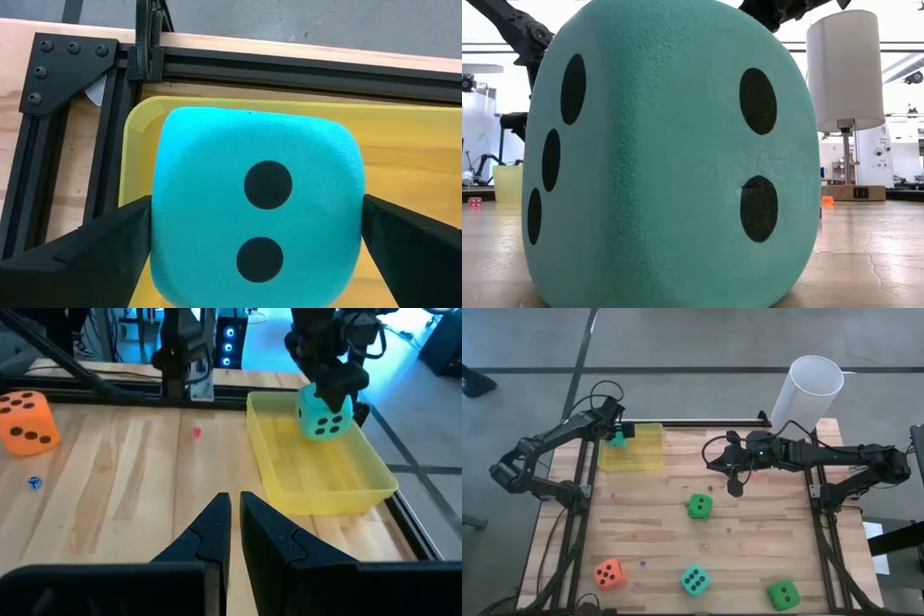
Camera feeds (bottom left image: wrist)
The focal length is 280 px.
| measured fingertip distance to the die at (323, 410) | 41cm |
